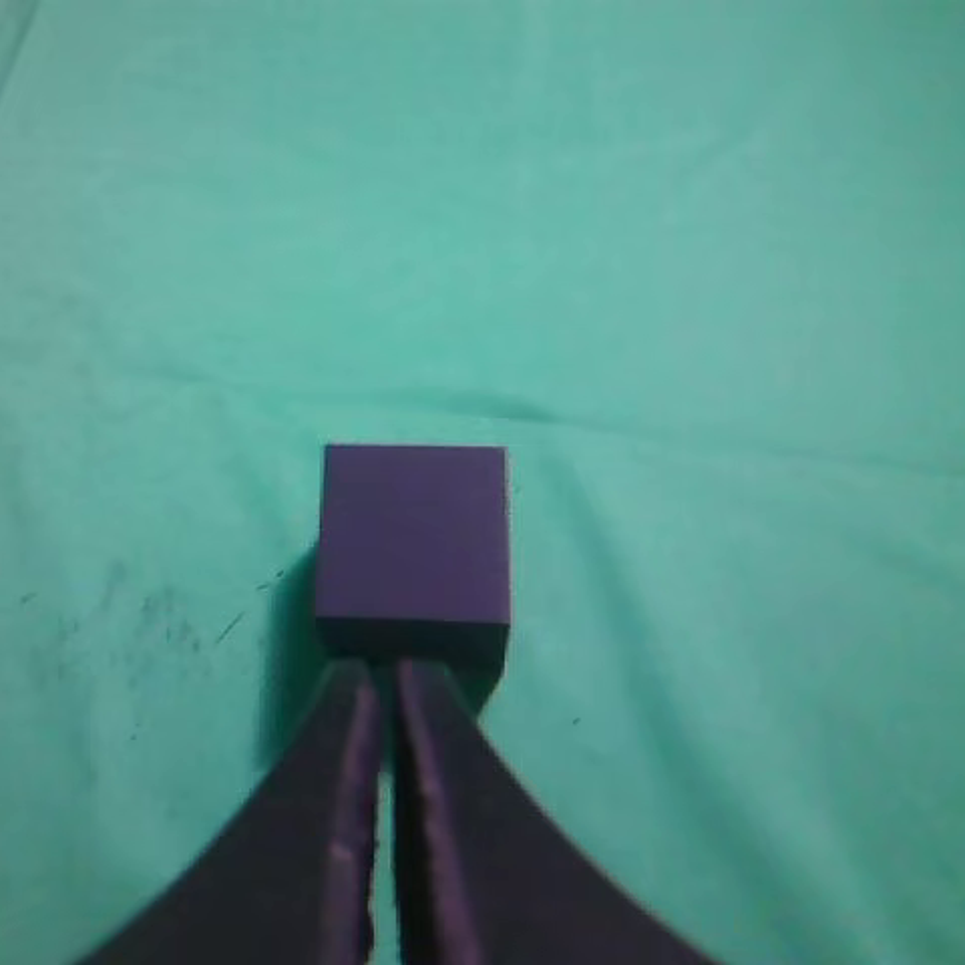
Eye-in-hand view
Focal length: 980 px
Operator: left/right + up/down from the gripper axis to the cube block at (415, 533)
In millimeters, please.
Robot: 14 mm right, 64 mm down
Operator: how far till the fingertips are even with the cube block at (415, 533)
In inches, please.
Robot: roughly 5.6 in
